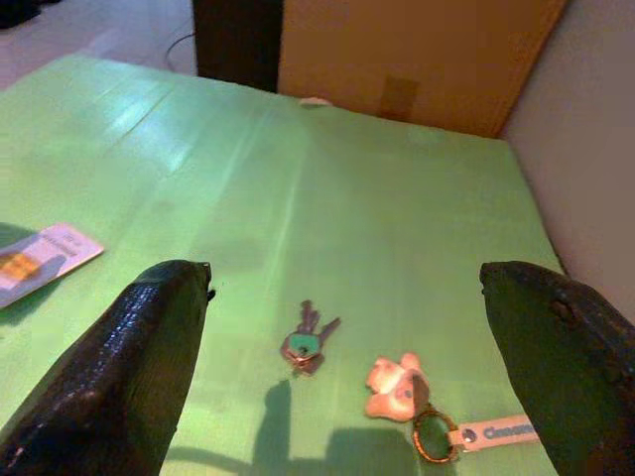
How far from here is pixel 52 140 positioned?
38.6cm

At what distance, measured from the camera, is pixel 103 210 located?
0.324 metres

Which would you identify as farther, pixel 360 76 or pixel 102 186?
pixel 360 76

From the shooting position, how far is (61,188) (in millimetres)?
336

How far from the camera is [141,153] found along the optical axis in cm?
39.1

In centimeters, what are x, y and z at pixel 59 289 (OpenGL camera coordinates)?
(-17.0, -3.5, -26.4)

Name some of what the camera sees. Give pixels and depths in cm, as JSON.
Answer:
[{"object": "tag", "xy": [406, 397], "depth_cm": 22.6}]

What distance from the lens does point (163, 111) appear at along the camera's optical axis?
45.7 cm

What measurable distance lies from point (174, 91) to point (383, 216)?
31.1 cm

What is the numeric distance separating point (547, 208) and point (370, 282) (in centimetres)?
24.2

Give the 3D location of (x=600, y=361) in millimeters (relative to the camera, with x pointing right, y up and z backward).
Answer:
(44, -19, -62)

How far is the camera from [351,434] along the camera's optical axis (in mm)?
227

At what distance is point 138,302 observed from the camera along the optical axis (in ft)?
0.231

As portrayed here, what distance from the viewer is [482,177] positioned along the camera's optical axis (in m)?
0.457

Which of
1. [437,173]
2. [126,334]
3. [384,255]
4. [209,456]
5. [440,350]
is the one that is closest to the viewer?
[126,334]

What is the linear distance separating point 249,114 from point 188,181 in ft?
0.495

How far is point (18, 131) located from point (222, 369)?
33.0 centimetres

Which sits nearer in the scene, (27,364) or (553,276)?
(553,276)
